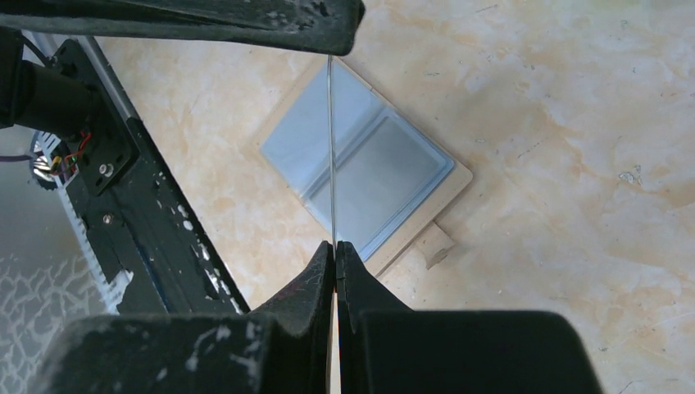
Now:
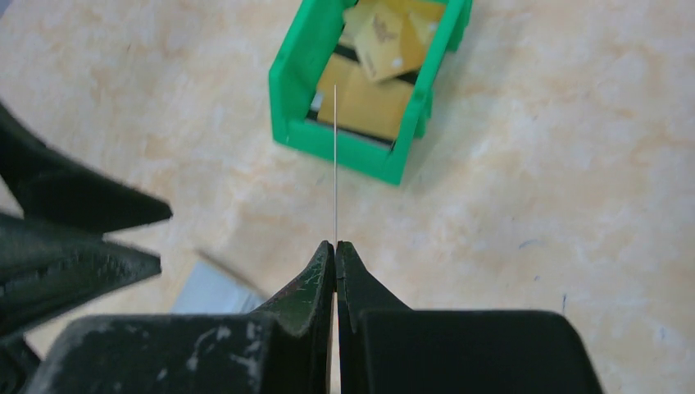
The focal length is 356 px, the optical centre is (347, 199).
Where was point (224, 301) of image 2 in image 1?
[349, 111]
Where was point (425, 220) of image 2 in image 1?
[661, 43]
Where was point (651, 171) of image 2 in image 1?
out of view
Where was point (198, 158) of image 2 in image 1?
out of view
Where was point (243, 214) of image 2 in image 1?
[394, 15]
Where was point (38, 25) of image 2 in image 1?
out of view
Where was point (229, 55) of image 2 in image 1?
out of view
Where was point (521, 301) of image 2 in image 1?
out of view
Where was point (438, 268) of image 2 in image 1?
[663, 112]
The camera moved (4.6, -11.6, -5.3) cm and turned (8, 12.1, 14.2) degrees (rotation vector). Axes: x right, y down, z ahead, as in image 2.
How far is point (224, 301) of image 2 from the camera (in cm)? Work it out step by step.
Match in image 1: (349, 111)
Lens distortion: small
With the camera's turn undone = (349, 111) rotated by (-8, -12.1, -14.2) degrees = (258, 172)
Shift in y = 172 - 301 = -129 px
Pixels from centre = 172 - 199 = -27 px
Depth = (focal length · move down - pixels from centre · move ahead) / shift = (356 · (-11.6) - (-27) · (-5.3)) / (-129) = (-4129.6 - 143.1) / (-129) = -4272.7 / (-129) = 33.1 cm
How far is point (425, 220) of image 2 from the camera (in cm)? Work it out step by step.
Match in image 1: (661, 43)
Lens distortion: small
With the camera's turn undone = (661, 43) rotated by (-8, -12.1, -14.2) degrees = (503, 64)
Shift in y = 64 - 220 = -156 px
Pixels from centre = 64 - 199 = -135 px
Depth = (focal length · move down - pixels from centre · move ahead) / shift = (356 · (-11.6) - (-135) · (-5.3)) / (-156) = (-4129.6 - 715.5) / (-156) = -4845.1 / (-156) = 31.1 cm
